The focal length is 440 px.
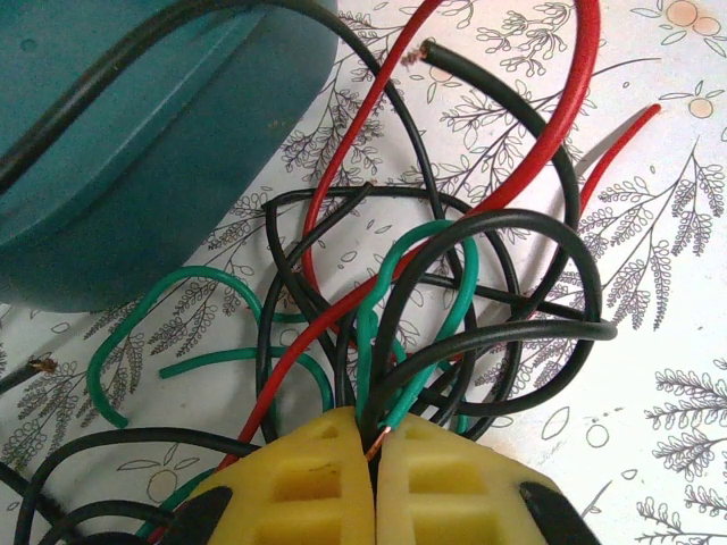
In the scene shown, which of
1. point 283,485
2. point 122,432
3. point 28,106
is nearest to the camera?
point 283,485

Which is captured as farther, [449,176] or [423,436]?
[449,176]

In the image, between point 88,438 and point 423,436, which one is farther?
point 88,438

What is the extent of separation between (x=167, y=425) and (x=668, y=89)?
0.645 feet

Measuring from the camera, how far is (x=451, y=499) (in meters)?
0.060

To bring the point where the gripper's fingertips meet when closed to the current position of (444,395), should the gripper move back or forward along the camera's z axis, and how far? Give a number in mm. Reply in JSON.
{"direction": "forward", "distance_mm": 24}

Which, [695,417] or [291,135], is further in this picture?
[291,135]

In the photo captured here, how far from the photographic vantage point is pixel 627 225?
13.8 centimetres

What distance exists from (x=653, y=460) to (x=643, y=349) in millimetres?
30

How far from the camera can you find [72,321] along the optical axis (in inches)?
5.31

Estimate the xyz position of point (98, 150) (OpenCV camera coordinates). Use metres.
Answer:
(-0.046, -0.021, 0.076)

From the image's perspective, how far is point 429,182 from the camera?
139mm

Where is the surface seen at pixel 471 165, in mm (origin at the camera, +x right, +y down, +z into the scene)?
(35, -36, 147)

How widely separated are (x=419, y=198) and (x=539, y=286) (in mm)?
46

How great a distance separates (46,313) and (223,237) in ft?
0.193

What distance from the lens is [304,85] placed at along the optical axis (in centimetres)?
13.5

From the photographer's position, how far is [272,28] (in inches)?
3.99

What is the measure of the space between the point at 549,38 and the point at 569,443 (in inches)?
5.53

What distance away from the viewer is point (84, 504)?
0.119 metres

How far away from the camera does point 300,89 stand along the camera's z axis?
0.438ft

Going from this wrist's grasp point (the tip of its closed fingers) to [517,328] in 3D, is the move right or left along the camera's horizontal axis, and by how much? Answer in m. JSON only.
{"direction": "right", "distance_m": 0.023}

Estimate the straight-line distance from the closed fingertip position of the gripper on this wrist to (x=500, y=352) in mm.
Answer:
51

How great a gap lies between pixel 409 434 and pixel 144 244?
77 millimetres

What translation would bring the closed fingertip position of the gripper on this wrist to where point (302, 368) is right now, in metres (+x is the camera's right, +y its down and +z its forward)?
(-0.020, -0.007, 0.034)

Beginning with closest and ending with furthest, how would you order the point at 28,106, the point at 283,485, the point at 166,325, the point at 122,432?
the point at 283,485
the point at 122,432
the point at 166,325
the point at 28,106

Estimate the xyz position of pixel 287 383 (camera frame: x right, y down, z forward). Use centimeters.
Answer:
(-2.3, 3.2, 12.7)

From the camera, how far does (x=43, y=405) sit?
5.01 inches
